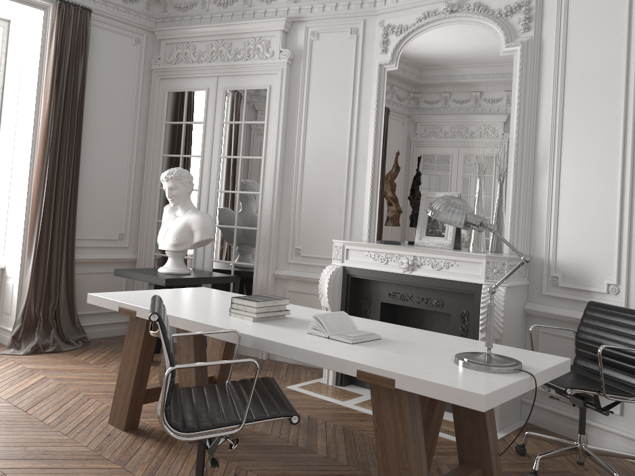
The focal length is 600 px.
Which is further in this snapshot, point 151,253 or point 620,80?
point 151,253

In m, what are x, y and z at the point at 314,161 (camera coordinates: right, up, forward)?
(-0.03, 0.70, 5.40)

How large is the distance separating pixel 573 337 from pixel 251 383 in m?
2.30

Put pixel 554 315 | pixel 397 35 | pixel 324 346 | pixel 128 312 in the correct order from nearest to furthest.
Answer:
1. pixel 324 346
2. pixel 128 312
3. pixel 554 315
4. pixel 397 35

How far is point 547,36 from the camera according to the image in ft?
13.6

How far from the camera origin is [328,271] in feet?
15.7

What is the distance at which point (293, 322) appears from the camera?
10.5 ft

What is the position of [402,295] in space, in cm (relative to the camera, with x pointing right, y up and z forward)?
(65, -44, 457)

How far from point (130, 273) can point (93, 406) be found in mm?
1386

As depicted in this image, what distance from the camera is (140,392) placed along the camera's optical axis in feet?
11.8

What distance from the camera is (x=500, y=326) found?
3.86 metres

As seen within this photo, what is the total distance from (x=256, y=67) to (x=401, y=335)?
343 centimetres

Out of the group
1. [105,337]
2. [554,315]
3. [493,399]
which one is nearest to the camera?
[493,399]

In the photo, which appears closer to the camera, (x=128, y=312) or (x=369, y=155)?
(x=128, y=312)

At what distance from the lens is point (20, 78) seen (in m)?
5.53

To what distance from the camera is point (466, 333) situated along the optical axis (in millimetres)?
4228

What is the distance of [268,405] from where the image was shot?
243 centimetres

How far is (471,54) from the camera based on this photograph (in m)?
4.50

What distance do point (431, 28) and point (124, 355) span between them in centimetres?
335

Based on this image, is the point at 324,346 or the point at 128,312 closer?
the point at 324,346

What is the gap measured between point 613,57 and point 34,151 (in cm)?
473

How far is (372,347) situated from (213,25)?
414cm

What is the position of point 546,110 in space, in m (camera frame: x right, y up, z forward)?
(1.62, 0.90, 4.15)
